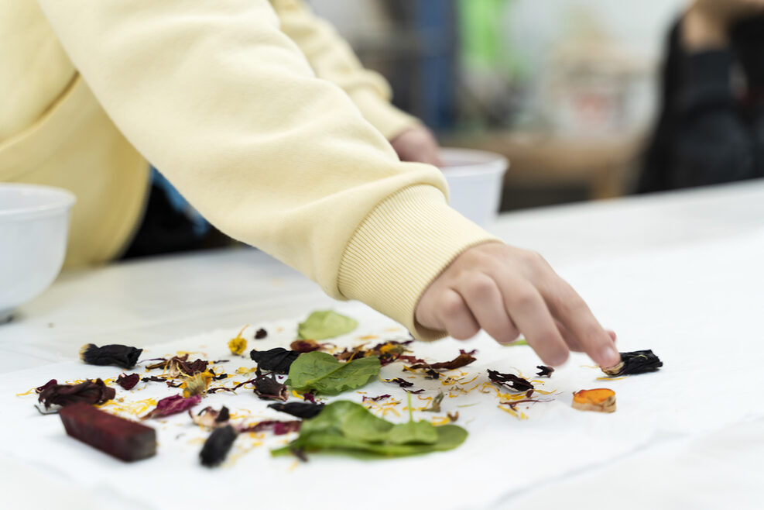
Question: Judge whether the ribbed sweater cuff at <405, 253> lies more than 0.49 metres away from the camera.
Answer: Yes

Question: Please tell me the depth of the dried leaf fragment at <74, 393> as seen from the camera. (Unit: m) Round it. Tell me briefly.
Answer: The distance between the lens and the dried leaf fragment at <74, 393> is 0.66 metres.

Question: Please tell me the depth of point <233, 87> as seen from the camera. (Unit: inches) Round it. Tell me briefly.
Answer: From the viewpoint of this photo, point <233, 87> is 29 inches away.

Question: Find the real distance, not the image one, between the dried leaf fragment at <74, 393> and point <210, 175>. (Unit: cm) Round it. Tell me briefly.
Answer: The distance from the dried leaf fragment at <74, 393> to point <210, 175> is 16 centimetres.

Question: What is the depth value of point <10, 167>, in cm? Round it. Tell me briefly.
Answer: Point <10, 167> sits 93 centimetres from the camera.

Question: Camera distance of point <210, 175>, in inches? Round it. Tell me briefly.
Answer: The distance from the camera to point <210, 175> is 29 inches.

